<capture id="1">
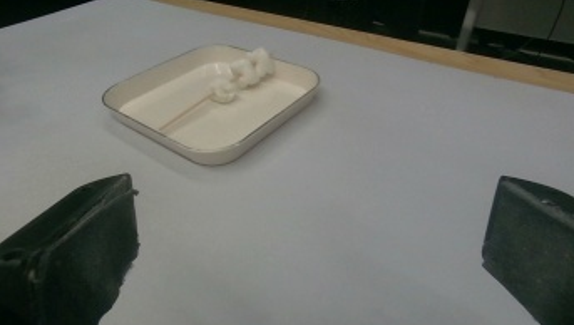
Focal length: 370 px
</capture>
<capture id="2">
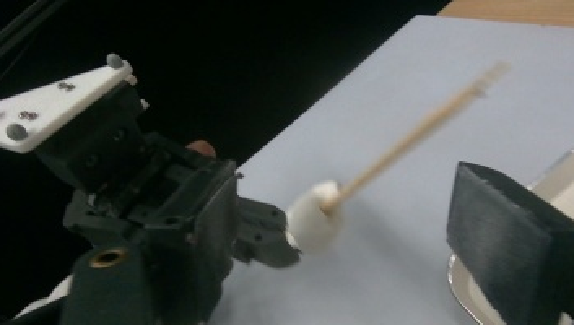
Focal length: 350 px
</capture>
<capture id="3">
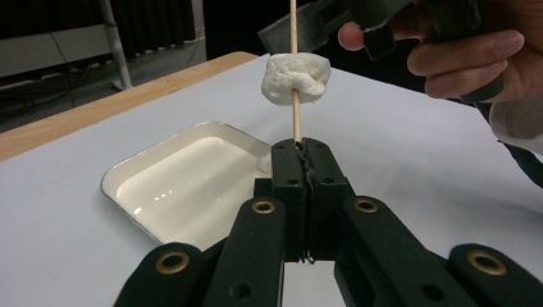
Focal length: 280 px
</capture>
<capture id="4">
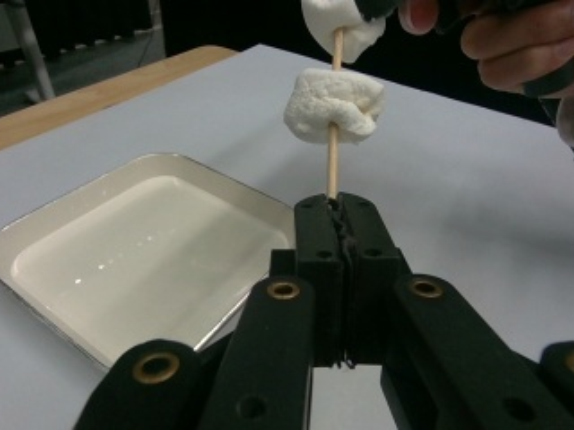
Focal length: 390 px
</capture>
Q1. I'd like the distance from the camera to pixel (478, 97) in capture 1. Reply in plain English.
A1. About 33.0 cm from the camera.

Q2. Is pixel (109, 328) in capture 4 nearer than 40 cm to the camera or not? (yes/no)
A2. yes

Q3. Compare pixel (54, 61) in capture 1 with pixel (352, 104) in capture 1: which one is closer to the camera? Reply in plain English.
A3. Pixel (352, 104) in capture 1 is nearer.

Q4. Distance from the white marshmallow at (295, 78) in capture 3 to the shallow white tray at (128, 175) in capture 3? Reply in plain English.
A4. About 20.6 cm, straight-line.

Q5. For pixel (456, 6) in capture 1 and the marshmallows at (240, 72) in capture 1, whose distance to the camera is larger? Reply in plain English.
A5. That's pixel (456, 6) in capture 1.

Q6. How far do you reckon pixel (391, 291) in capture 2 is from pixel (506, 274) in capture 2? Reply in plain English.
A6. About 18.9 cm.

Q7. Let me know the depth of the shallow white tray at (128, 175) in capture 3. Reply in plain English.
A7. Roughly 27.4 cm.

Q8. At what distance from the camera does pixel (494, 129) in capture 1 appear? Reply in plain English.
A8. It's about 29.2 cm away.

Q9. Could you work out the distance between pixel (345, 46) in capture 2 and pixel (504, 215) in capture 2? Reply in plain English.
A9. It's about 98.6 cm.

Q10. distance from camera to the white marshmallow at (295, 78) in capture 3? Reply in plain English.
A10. That's 15.3 cm.

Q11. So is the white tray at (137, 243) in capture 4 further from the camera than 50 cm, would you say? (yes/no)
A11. no

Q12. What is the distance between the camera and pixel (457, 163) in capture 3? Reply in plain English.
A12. It's roughly 33.7 cm from the lens.

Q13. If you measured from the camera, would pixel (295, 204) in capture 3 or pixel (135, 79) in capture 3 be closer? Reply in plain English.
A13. Pixel (295, 204) in capture 3 sits closer.

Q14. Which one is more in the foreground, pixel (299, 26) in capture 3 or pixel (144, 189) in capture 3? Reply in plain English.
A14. It's pixel (299, 26) in capture 3.

